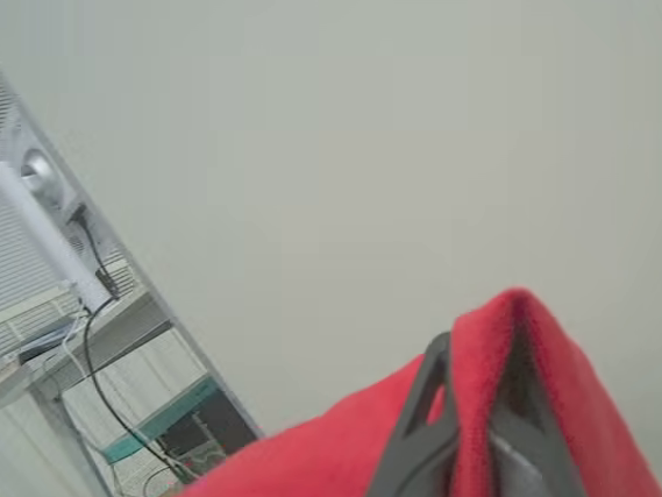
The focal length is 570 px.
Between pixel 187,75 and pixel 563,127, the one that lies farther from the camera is pixel 187,75.
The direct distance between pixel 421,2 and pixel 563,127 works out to 20 centimeters.
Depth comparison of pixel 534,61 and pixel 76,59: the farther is pixel 76,59.
